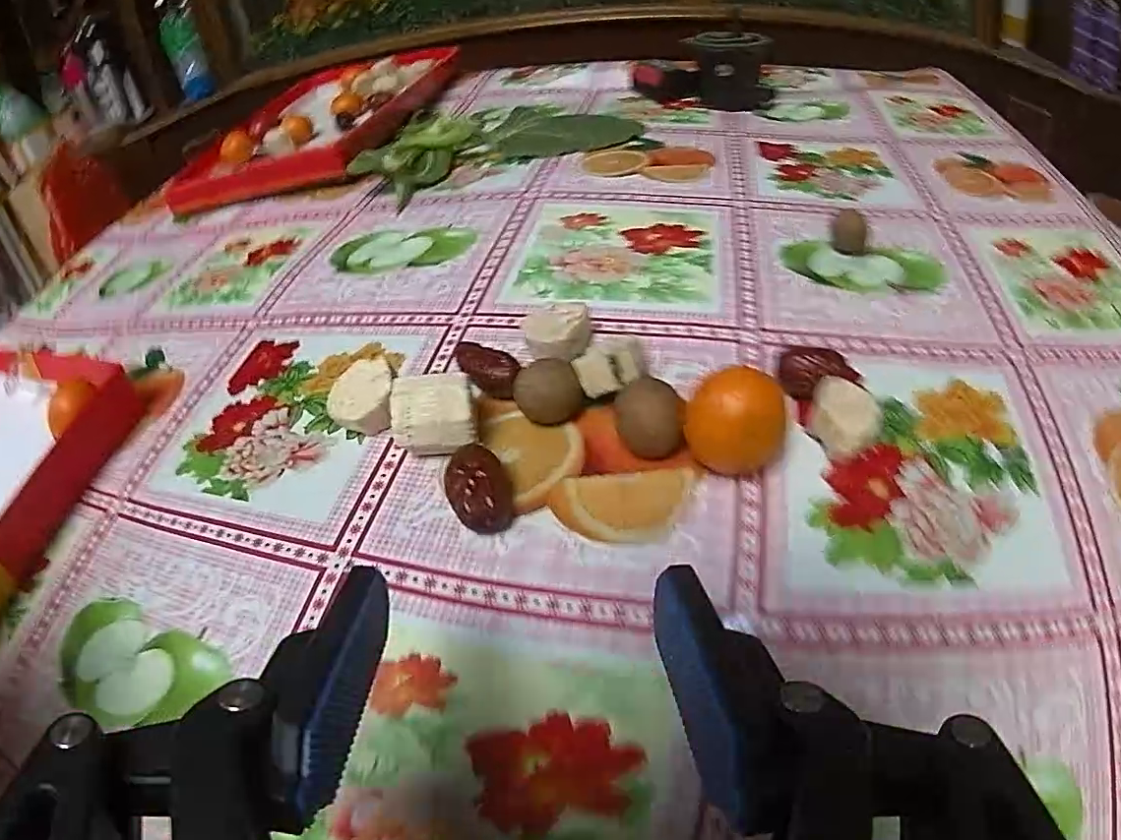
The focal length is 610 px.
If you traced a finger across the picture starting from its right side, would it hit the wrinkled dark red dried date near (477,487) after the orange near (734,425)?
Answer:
yes
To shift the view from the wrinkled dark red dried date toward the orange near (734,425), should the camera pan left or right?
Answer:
right
